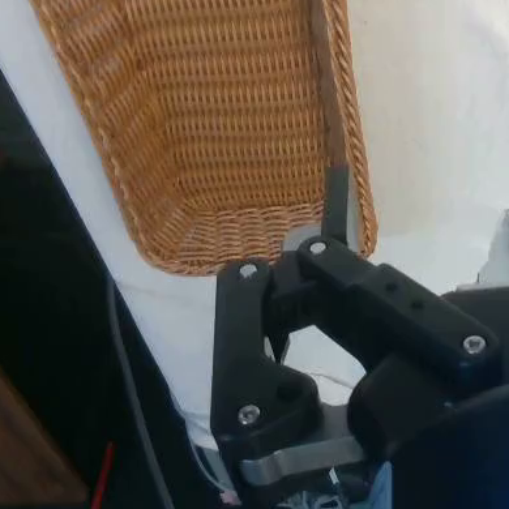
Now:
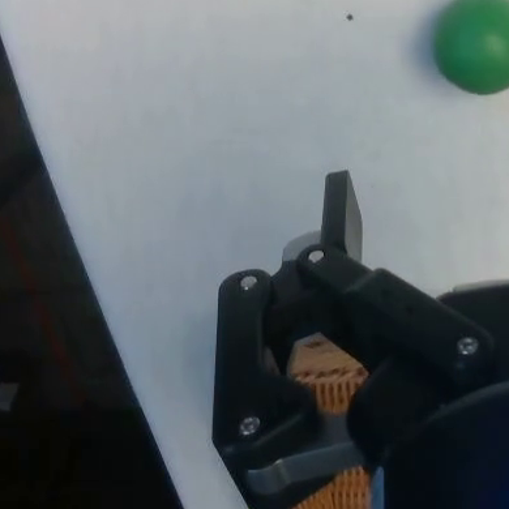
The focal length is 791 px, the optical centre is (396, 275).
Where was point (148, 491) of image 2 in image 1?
[75, 238]
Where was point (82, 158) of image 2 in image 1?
out of view
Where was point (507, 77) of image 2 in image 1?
out of view
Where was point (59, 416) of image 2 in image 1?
out of view
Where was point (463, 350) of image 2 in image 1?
moved
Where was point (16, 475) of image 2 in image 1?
out of view
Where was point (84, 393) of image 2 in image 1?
[3, 149]
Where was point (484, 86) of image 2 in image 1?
out of view
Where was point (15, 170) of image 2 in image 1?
out of view
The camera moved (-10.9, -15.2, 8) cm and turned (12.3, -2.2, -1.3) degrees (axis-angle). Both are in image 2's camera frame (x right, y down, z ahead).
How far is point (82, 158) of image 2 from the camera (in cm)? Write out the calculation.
Match in image 1: out of view, so can't triangulate
Depth by eye ≈ 41.4 cm
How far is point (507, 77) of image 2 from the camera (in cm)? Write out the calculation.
Match in image 1: out of view, so can't triangulate
Depth by eye ≈ 34.1 cm
